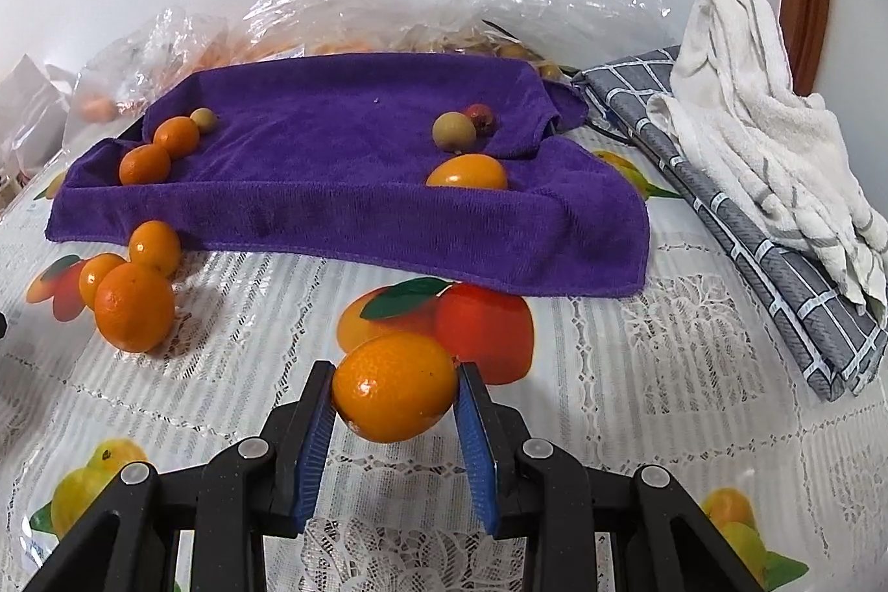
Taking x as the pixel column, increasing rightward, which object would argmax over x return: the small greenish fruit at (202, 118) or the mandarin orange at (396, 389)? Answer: the mandarin orange
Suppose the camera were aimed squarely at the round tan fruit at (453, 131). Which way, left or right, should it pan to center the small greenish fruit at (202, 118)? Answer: left
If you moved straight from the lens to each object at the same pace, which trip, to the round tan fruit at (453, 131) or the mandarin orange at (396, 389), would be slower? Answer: the round tan fruit
